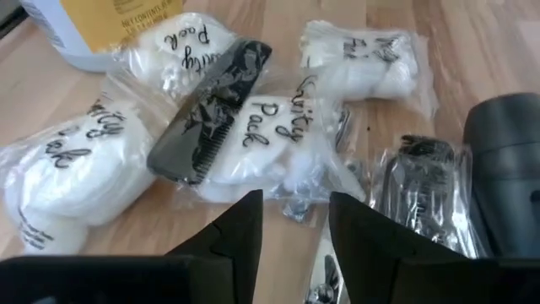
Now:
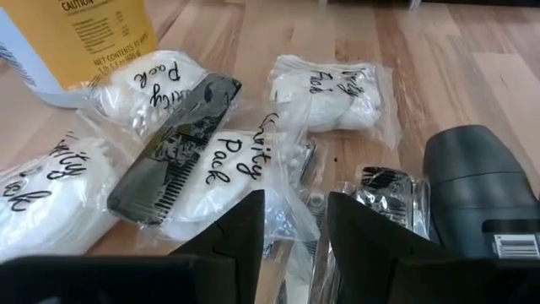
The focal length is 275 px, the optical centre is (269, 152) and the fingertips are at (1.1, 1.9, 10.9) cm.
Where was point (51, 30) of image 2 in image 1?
out of view
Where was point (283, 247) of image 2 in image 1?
[318, 212]
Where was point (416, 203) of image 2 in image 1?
[457, 172]
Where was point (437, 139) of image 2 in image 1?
[480, 108]
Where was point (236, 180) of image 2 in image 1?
[275, 142]
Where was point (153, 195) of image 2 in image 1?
[190, 157]
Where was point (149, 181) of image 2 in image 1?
[186, 144]
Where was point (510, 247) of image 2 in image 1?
out of view
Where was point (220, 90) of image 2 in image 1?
[251, 55]
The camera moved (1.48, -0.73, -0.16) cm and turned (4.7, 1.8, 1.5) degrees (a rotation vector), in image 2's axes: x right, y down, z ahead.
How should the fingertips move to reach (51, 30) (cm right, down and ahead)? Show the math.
In image 1: out of view, so can't triangulate
Depth by eye: about 17.0 cm
Right of the camera: about -13.7 cm
Down from the camera: about -7.6 cm
Offset = (right, down, depth) - fingertips = (-13.7, -7.6, 17.0) - (1.1, 1.9, 10.9) = (-14.8, -9.5, 6.1) cm
Would the fingertips close on that exact spot? no
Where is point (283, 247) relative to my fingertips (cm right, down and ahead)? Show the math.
In image 1: (318, 212)
Lens distortion: small
With the camera's turn undone = (318, 212) rotated by (-4.7, -1.8, -1.5) degrees = (312, 235)
Shift in x = 312 - 283 = 29 px
Pixels from centre = 312 - 269 = 43 px
Depth = (focal length * move right - pixels from centre * move ahead) / shift = (275 * 1.48 - 43 * (-0.16)) / 29 = (407 - (-6.88)) / 29 = 413.88 / 29 = 14.3 cm
Right of the camera = (x - centre x) * depth / focal length = (283 - 269) * 14.3 / 275 = 0.7 cm
Down from the camera = (y - centre y) * depth / focal length = (247 - 152) * 14.3 / 275 = 4.9 cm
Offset = (right, down, depth) - fingertips = (0.7, 4.9, 14.3) - (1.1, 1.9, 10.9) = (-0.4, 3.0, 3.4) cm
Would the fingertips close on that exact spot? no
